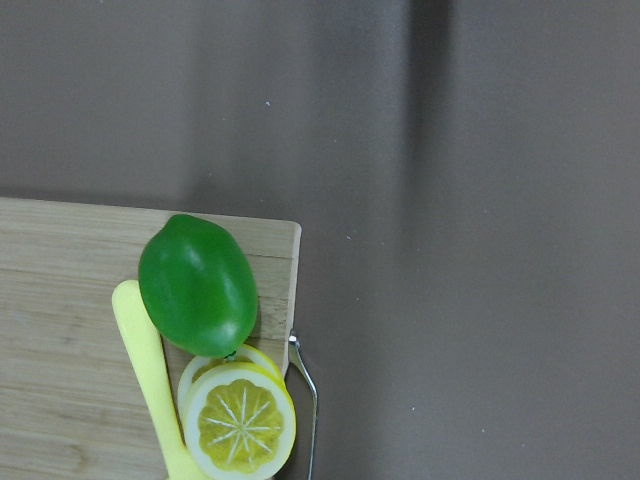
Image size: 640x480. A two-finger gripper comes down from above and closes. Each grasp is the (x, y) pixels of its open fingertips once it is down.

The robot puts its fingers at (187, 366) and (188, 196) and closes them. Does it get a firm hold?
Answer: Yes

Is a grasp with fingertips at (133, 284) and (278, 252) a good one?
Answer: Yes

